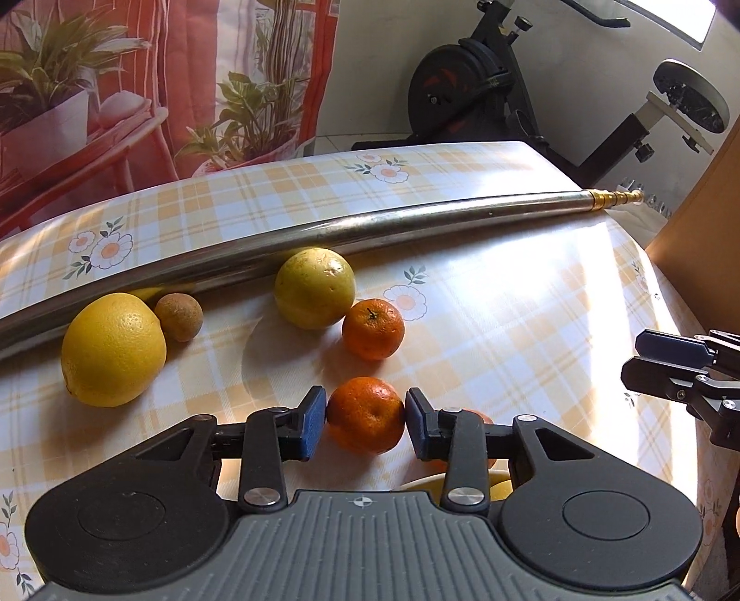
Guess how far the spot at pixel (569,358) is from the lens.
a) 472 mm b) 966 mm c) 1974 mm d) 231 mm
d) 231 mm
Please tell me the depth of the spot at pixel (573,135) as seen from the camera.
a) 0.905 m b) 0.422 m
a) 0.905 m
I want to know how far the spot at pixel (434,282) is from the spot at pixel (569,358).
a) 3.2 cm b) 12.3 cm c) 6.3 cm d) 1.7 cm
b) 12.3 cm
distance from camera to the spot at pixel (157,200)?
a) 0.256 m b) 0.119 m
a) 0.256 m
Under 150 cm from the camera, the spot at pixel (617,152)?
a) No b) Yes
b) Yes
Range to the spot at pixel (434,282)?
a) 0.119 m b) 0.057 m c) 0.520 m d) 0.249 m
d) 0.249 m
